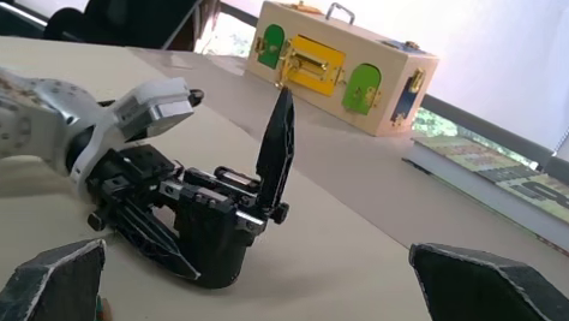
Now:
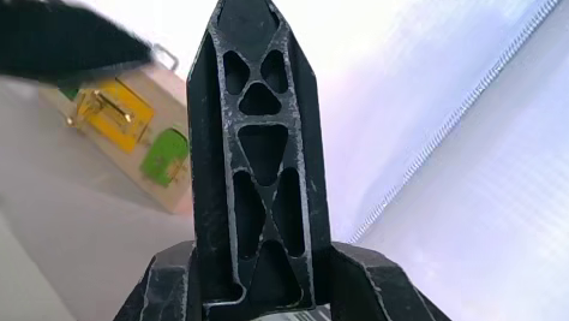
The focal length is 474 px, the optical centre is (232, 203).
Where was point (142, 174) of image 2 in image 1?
[344, 109]
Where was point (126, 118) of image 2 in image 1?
[322, 67]
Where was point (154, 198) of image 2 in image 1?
[357, 127]
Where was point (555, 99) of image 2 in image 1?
out of view
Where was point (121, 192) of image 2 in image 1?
[330, 124]
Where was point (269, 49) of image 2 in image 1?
moved
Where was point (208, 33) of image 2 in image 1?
moved
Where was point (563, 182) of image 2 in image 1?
out of view
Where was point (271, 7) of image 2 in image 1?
moved
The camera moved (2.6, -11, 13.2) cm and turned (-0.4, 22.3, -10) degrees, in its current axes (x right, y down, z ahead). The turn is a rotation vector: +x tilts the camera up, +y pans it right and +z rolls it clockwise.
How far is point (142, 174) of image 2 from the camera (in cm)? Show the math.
Match in image 1: (344, 109)
Lens distortion: small
With the camera's turn undone = (344, 109) rotated by (0.4, -22.3, 10) degrees = (173, 112)
Parallax in y = 112 - 174 = -62 px
Pixels from centre = 112 - 203 = -91 px
Depth = (focal length × move down - pixels from centre × move ahead) / parallax = (474 × (-11) - (-91) × 13.2) / (-62) = (-5214 - (-1201.2)) / (-62) = -4012.8 / (-62) = 64.7 cm
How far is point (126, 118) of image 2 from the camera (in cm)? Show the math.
Match in image 1: (322, 67)
Lens distortion: small
With the camera's turn undone = (322, 67) rotated by (0.4, -22.3, 10) degrees = (159, 66)
Parallax in y = 66 - 118 = -52 px
Pixels from centre = 66 - 203 = -137 px
Depth = (focal length × move down - pixels from centre × move ahead) / parallax = (474 × (-11) - (-137) × 13.2) / (-52) = (-5214 - (-1808.4)) / (-52) = -3405.6 / (-52) = 65.5 cm
